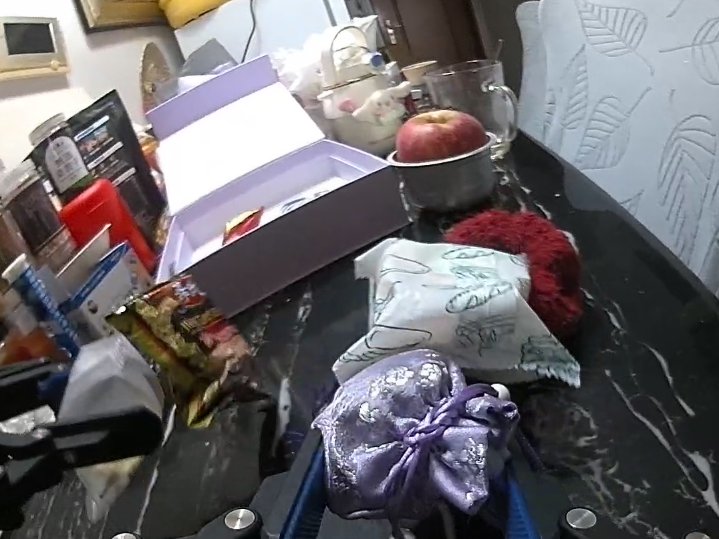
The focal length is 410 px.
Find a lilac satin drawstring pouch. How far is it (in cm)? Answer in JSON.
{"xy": [413, 435], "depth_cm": 9.8}
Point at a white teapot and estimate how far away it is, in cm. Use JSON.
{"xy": [359, 95], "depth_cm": 45.4}
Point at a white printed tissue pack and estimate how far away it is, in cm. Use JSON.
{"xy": [460, 308], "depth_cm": 13.5}
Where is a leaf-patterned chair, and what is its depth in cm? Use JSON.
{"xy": [673, 108], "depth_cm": 32.3}
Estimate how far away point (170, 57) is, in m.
0.928
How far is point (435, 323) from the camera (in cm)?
13.6
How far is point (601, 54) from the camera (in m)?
0.409
